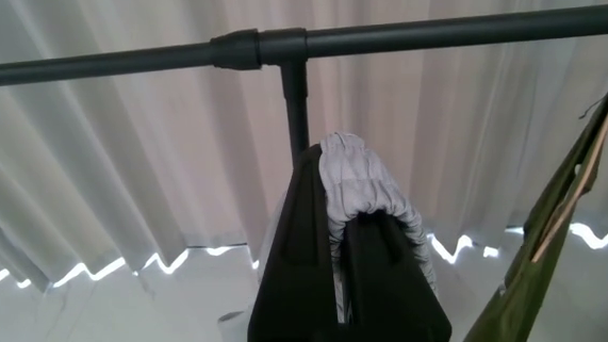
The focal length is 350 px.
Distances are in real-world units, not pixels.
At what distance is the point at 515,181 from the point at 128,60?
1.319 meters

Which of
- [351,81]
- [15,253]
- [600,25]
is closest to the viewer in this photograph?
[600,25]

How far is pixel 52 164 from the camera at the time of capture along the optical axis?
1.131 meters

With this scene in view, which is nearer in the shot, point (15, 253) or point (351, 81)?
point (351, 81)

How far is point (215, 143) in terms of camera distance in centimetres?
112.8

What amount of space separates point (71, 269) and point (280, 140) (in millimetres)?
1054

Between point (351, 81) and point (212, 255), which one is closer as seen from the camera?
point (351, 81)

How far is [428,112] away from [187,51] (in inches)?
37.73

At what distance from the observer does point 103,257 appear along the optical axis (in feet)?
4.651

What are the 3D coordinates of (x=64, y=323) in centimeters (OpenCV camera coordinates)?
(-90.1, 57.2, 127.3)

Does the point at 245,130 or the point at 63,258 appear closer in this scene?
the point at 245,130

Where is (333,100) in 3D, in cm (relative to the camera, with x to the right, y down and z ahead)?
(8.6, -21.4, 107.2)

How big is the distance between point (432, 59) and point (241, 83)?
558 mm

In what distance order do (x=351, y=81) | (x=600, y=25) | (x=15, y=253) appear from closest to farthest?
(x=600, y=25), (x=351, y=81), (x=15, y=253)

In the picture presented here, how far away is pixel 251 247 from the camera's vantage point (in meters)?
1.434

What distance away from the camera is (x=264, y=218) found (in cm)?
139.0

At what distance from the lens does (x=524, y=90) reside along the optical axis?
41.41 inches

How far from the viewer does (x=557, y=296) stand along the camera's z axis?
4.124 ft

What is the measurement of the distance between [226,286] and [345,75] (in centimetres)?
91.4

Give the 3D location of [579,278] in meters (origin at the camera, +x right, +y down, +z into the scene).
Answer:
(1.008, 0.394, 1.301)

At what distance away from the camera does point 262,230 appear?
141.4 cm

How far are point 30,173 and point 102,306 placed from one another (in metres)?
0.566

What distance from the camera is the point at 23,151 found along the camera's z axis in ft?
3.582
